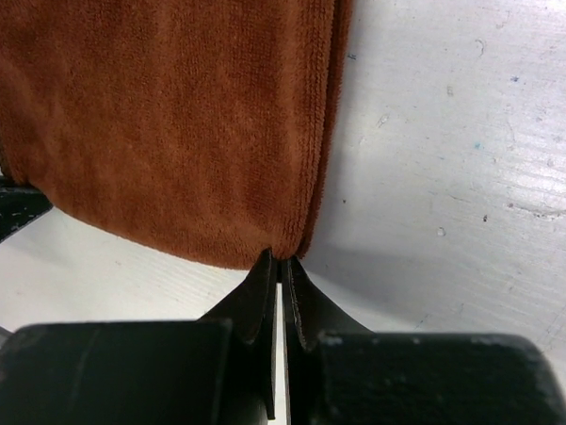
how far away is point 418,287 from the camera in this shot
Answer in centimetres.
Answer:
13.9 cm
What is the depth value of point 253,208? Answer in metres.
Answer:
0.140 m
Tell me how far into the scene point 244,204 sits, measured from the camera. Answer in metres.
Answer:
0.141 m
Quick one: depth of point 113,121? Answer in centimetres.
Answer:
15.2 cm
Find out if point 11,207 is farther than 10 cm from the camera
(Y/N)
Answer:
Y
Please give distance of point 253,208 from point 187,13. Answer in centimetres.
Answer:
6.9 cm
